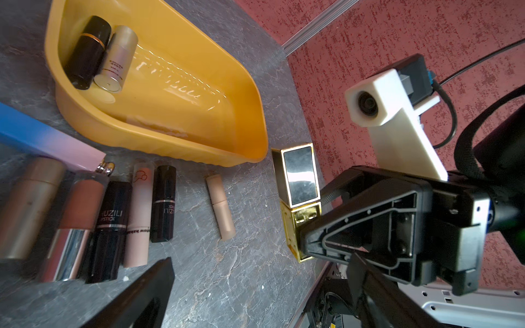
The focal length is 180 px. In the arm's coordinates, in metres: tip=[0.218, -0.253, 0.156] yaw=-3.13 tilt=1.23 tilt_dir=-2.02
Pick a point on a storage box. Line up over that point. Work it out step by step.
Storage box: at (159, 135)
Going straight down, the gripper lands at: (139, 272)
Error right in the picture ≈ -0.040 m, ignoring height (the point only appears right of the landing spot because of the viewpoint)
Error up in the picture ≈ 0.095 m
Picture right, in the arm's axes = (cos(yaw), sin(yaw)) = (cos(-3.13), sin(-3.13)) = (-1.000, -0.012)
Picture up, in the arm's axes = (-sin(yaw), cos(yaw)) = (0.012, -1.000)
Move = error right × picture right + error up × picture up = -0.040 × (-1.000, -0.012) + 0.095 × (0.012, -1.000) = (0.041, -0.095) m
New position = tip + move = (0.218, -0.253) + (0.041, -0.095) = (0.259, -0.348) m
Length of the move = √(0.041² + (-0.095)²) = 0.103 m
Lined up to begin with (within 0.02 m)? 0.103 ≥ 0.02, so no
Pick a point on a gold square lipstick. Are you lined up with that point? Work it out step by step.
Gold square lipstick: at (301, 185)
Going straight down, the gripper lands at: (139, 272)
Error right in the picture ≈ 0.020 m
Error up in the picture ≈ 0.045 m
Picture right, in the arm's axes = (cos(yaw), sin(yaw)) = (cos(-3.13), sin(-3.13)) = (-1.000, -0.012)
Picture up, in the arm's axes = (-sin(yaw), cos(yaw)) = (0.012, -1.000)
Move = error right × picture right + error up × picture up = 0.020 × (-1.000, -0.012) + 0.045 × (0.012, -1.000) = (-0.019, -0.045) m
New position = tip + move = (0.218, -0.253) + (-0.019, -0.045) = (0.199, -0.298) m
Length of the move = √((-0.019)² + (-0.045)²) = 0.049 m
Lined up (within 0.02 m)? 0.049 ≥ 0.02, so no
